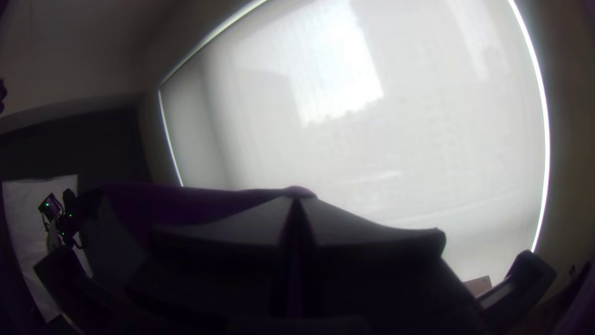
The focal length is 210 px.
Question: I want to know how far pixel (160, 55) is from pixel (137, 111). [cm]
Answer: 56.2 cm

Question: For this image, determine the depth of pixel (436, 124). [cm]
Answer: 56.5 cm

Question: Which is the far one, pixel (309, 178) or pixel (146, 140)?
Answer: Pixel (146, 140)

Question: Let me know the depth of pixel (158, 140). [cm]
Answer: 122.8 cm

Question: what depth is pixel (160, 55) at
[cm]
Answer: 108.3 cm

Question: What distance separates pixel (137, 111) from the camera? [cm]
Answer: 133.6 cm

